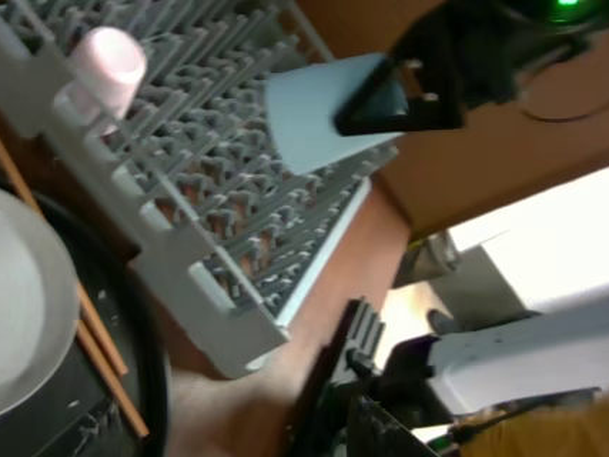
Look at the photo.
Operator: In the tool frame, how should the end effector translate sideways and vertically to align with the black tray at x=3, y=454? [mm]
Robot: 168 mm left; 201 mm down
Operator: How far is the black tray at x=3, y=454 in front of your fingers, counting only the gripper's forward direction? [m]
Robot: 0.164 m
